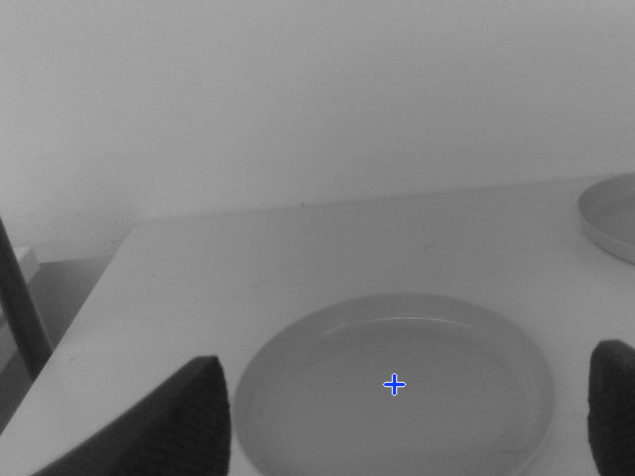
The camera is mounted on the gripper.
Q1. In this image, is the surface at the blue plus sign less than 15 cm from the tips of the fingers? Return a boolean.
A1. false

